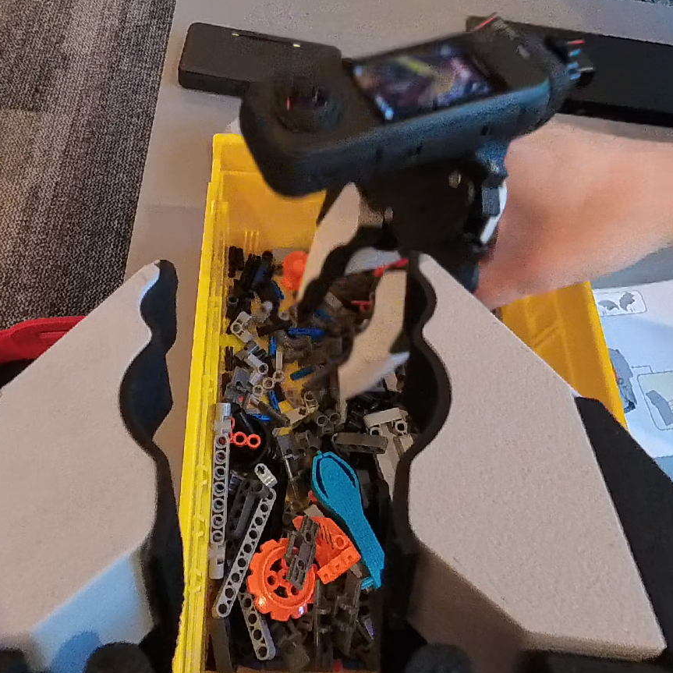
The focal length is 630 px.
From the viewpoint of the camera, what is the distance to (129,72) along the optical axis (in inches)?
56.29

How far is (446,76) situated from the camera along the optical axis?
0.230 m

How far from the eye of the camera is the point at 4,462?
0.262 feet

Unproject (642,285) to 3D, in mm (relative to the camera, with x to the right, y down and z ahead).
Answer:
(228, -40, 493)

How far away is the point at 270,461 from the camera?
0.369 meters

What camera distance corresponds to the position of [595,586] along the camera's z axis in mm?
70

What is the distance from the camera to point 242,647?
1.061 ft

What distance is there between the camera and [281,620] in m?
0.322

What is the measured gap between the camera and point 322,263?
343mm

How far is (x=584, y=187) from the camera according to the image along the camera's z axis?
27.5 centimetres
